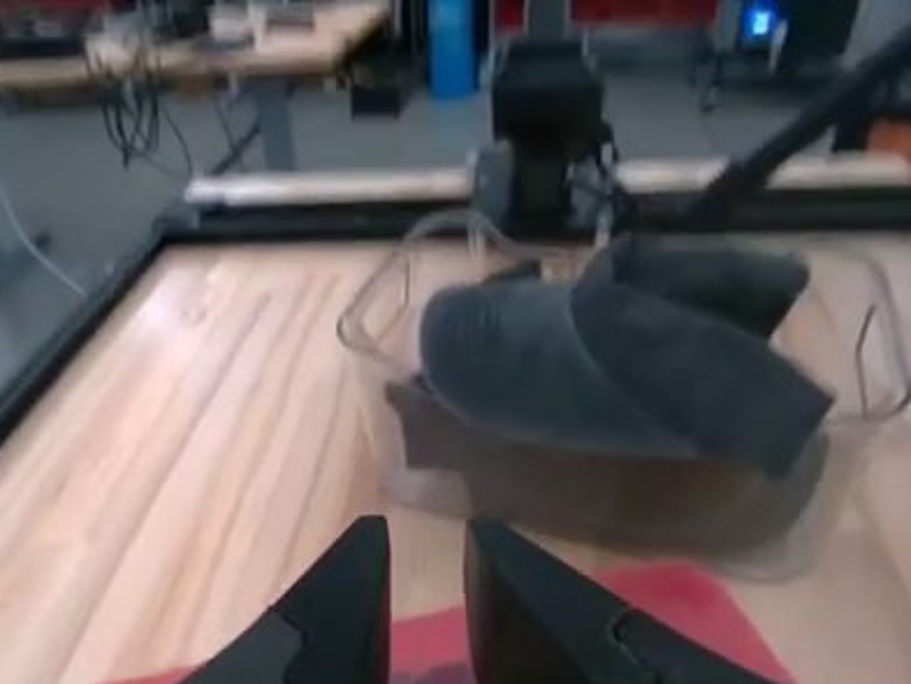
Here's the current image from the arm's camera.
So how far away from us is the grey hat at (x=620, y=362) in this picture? ~33.6 cm
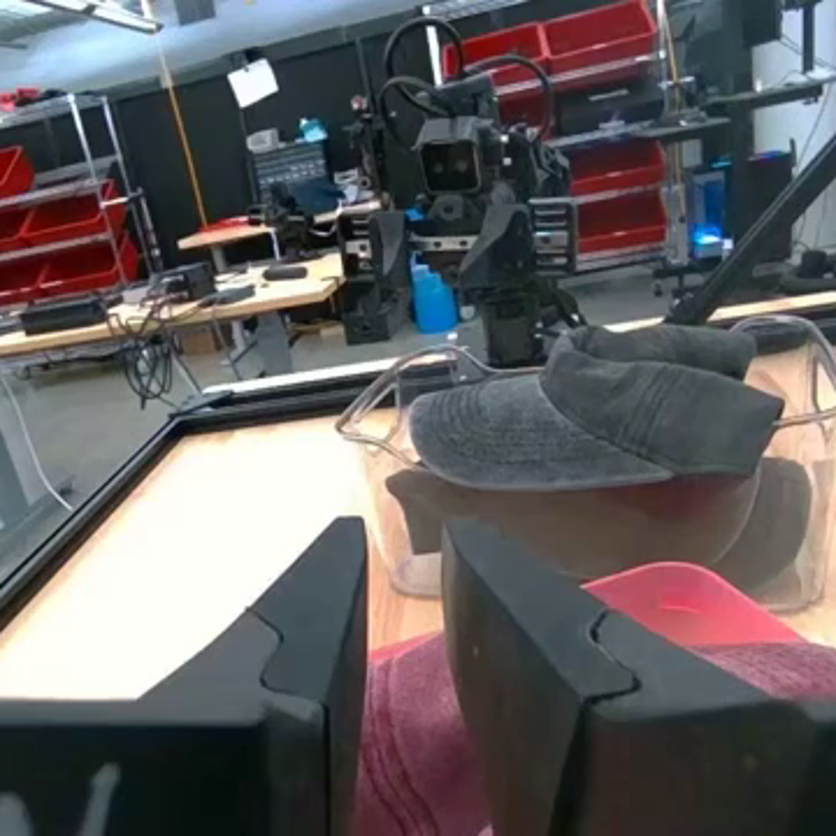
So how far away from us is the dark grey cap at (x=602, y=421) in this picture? ~36.8 cm
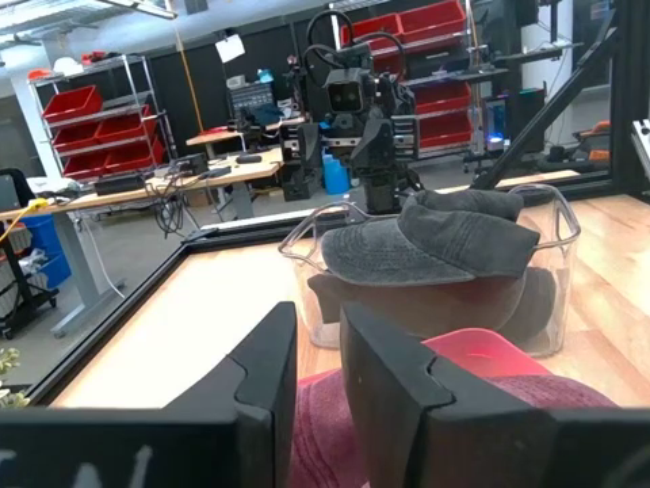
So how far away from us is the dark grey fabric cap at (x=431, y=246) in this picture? ~36.9 cm
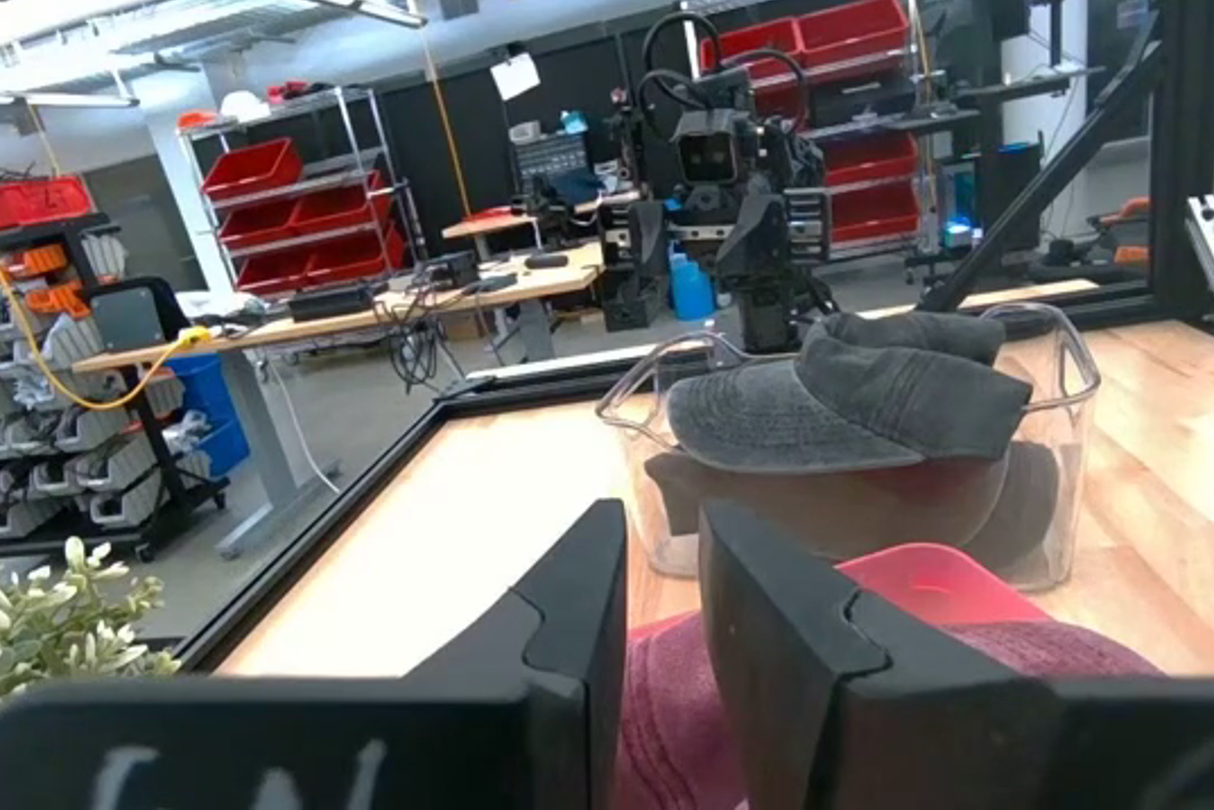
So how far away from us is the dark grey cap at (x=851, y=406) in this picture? ~36.9 cm
